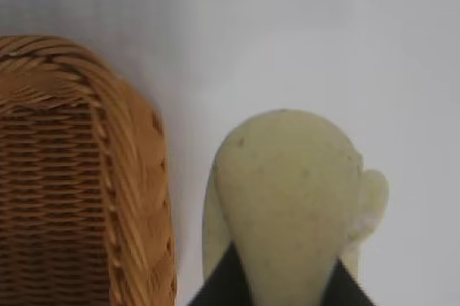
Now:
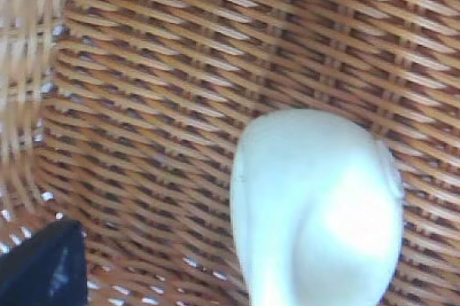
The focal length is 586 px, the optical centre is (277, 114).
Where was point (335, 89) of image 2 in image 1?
out of view
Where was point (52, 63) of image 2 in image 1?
out of view
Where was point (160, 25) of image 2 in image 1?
out of view
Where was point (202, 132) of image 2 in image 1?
out of view
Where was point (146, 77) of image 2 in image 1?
out of view
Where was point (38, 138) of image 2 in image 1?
out of view
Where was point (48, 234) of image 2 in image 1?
on the gripper
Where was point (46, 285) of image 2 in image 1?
on the gripper
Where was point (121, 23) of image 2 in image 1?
out of view
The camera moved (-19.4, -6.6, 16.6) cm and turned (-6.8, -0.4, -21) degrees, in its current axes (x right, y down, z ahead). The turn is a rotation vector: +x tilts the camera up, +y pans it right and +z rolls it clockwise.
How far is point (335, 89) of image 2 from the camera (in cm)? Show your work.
Match in image 1: out of view, so can't triangulate
Estimated depth ≈ 18.3 cm
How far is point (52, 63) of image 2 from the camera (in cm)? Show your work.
Match in image 1: out of view, so can't triangulate
Estimated depth ≈ 20.9 cm
